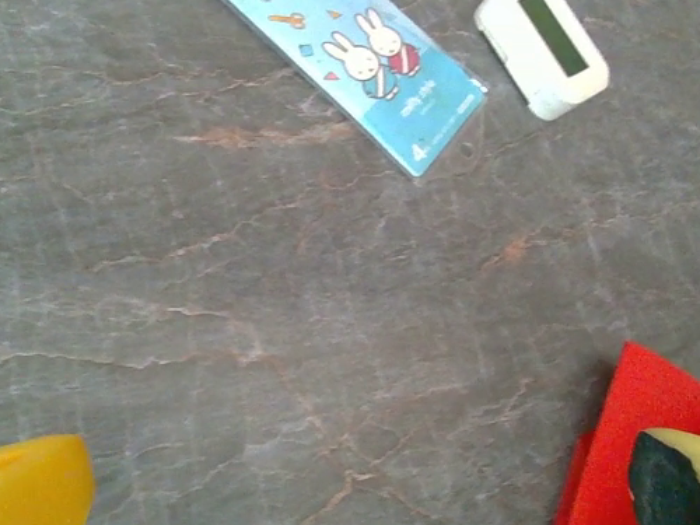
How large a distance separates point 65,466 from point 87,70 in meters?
0.205

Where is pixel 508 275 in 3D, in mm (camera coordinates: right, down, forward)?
(87, 7, 301)

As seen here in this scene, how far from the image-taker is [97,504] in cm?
19.7

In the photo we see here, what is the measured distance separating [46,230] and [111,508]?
0.356 ft

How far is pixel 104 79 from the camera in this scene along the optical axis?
0.242 meters

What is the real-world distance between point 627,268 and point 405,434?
0.187m

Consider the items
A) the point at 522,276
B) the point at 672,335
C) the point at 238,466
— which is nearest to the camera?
the point at 238,466

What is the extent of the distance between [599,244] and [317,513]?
230mm

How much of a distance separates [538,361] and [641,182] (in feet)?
0.536

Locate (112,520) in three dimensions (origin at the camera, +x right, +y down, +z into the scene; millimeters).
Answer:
(-85, 93, 197)

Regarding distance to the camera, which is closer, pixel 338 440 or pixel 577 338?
pixel 338 440

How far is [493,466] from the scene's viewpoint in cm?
26.4

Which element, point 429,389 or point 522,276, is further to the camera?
point 522,276

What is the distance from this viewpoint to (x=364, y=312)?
0.260 m

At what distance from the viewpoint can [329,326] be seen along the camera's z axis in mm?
251

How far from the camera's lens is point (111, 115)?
239mm

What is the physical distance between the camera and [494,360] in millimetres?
281

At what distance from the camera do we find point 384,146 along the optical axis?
0.940ft

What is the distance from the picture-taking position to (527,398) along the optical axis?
283mm

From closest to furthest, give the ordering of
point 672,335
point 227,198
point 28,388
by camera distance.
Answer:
1. point 28,388
2. point 227,198
3. point 672,335

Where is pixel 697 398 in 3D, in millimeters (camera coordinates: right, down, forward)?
(188, 74, 297)

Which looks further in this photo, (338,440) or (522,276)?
(522,276)

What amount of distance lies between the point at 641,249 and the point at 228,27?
281mm
